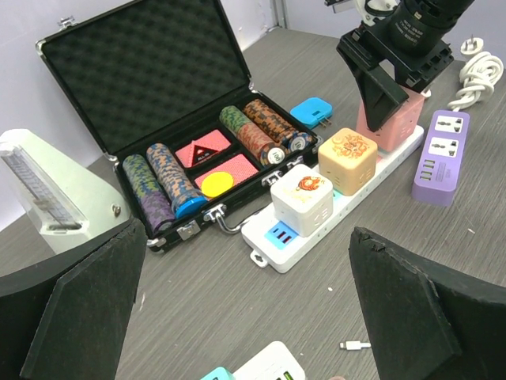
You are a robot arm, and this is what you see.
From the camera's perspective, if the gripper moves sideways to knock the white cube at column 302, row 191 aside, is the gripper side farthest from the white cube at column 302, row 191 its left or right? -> left
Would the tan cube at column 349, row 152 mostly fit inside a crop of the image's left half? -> no
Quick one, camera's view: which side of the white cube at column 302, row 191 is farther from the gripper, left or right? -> right
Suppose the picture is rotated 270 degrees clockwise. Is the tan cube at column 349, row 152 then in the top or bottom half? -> top
